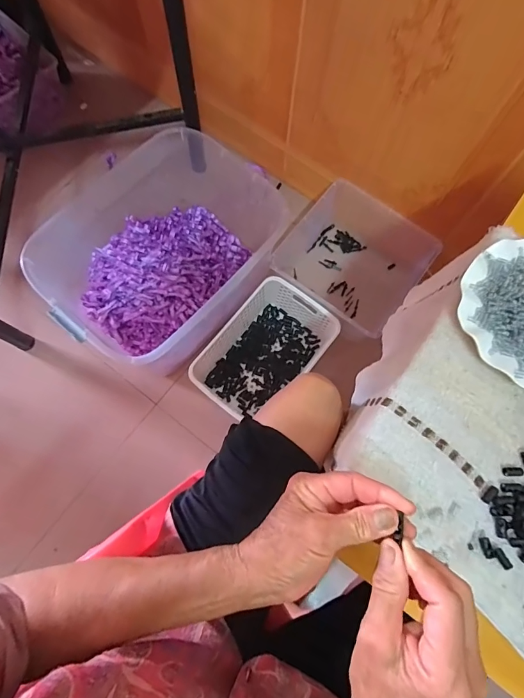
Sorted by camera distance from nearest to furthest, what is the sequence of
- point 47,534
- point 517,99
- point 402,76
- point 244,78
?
point 517,99 → point 402,76 → point 47,534 → point 244,78

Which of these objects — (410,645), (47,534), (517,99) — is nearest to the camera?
(410,645)

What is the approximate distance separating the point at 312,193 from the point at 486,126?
1.549 ft

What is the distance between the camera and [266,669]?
0.36 metres

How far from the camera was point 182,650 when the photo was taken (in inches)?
12.87

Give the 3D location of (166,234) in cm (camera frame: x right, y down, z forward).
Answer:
(-22.6, -27.1, 91.5)

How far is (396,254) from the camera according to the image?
3.338 ft

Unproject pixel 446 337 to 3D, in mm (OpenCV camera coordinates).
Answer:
(211, -14, 441)

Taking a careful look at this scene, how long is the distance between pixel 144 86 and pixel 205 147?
36.3cm

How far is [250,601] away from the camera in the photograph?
0.951 ft

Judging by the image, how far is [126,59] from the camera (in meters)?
1.07

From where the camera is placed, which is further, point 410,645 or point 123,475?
point 123,475

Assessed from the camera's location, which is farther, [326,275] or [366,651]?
[326,275]

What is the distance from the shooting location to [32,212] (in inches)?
38.32

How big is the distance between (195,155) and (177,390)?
60.8cm

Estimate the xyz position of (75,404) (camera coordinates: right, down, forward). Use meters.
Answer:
(-0.452, 0.134, 0.933)

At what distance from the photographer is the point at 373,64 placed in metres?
0.67

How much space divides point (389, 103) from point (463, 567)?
0.75m

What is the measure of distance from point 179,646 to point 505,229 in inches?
22.37

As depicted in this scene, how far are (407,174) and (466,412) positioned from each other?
0.60 meters

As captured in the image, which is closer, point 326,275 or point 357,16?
point 357,16

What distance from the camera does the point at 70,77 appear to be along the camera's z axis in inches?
44.74

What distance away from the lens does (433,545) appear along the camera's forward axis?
379 millimetres
